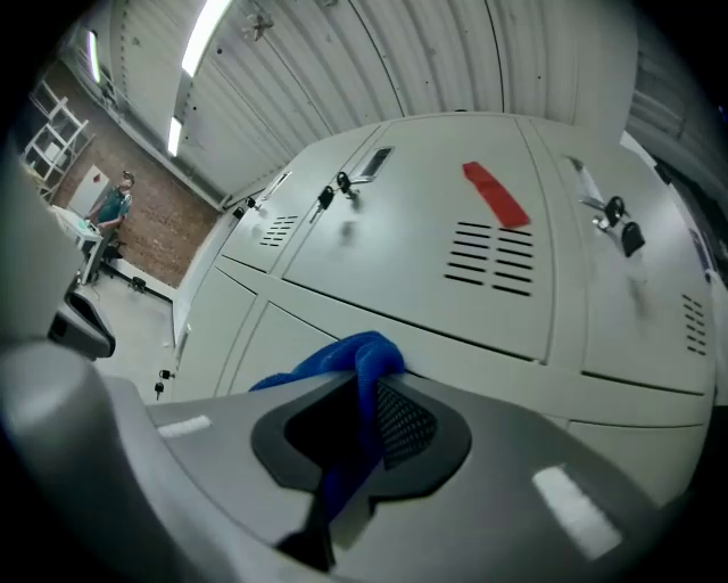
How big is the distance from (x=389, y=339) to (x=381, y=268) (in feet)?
0.204

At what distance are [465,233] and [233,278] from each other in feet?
1.116

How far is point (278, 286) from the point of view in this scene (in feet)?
0.637

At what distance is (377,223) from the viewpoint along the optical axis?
0.175 meters

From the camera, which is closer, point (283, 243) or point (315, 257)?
point (315, 257)

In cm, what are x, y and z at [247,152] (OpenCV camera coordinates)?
(-166.3, -186.9, 172.2)

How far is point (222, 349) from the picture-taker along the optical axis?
191 millimetres

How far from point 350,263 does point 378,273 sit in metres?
0.032

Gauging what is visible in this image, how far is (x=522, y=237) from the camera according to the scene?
11.1cm

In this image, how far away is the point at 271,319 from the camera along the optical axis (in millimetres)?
176

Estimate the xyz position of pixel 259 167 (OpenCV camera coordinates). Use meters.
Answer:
(-1.610, -1.781, 2.020)

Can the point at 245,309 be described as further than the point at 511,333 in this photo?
Yes

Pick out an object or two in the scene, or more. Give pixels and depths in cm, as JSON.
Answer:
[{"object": "locker door", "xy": [377, 273], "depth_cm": 14.9}, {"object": "blue cloth", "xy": [367, 360], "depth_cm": 10.0}]

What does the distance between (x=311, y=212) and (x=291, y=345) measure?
18.9 cm

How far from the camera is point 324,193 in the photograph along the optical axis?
17.7 cm

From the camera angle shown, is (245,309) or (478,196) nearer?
(478,196)

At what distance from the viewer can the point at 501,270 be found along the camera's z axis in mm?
109

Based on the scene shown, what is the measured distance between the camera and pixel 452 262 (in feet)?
0.418
